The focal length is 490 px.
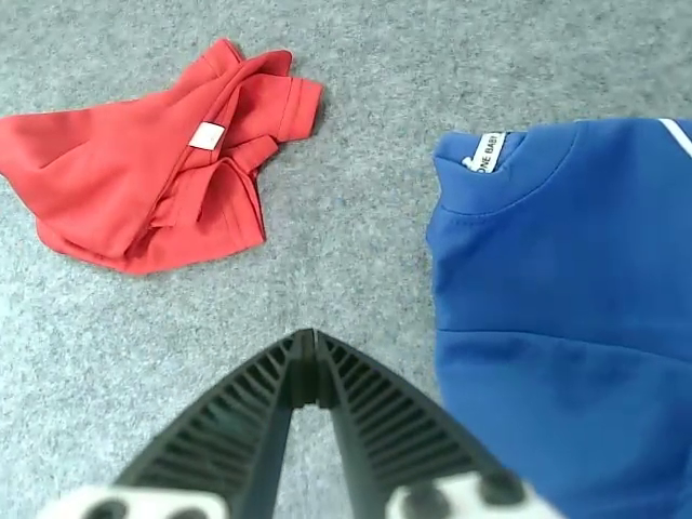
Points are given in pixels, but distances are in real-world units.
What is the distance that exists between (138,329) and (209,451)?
8.64 inches

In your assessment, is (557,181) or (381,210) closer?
(557,181)

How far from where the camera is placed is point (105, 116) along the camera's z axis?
307 millimetres

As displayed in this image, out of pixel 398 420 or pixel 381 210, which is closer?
pixel 398 420

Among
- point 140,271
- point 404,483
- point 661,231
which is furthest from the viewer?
point 140,271

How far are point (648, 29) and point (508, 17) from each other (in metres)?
0.071

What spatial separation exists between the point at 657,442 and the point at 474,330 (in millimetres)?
82

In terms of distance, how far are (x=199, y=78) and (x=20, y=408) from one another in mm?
230

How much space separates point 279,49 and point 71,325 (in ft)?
0.710

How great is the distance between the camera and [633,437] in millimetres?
195

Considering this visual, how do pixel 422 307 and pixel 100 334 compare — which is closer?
pixel 422 307

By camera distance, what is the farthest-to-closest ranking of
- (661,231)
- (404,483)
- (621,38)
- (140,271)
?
(140,271)
(621,38)
(661,231)
(404,483)

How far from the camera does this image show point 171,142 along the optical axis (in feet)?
0.845

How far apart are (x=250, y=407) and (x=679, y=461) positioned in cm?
17.9

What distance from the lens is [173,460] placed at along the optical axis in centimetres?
8.4

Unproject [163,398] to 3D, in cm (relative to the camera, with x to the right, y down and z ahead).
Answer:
(-9.8, 7.5, 26.8)

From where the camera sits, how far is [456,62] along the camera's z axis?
10.88 inches

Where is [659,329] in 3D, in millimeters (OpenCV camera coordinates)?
(131, 29, 203)

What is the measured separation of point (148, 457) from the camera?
8.5 cm

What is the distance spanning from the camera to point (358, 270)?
10.08 inches

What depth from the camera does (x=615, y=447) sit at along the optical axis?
7.71 inches

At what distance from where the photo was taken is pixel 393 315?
0.244 metres

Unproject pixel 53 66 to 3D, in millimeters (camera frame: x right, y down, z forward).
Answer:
(-224, -149, 377)
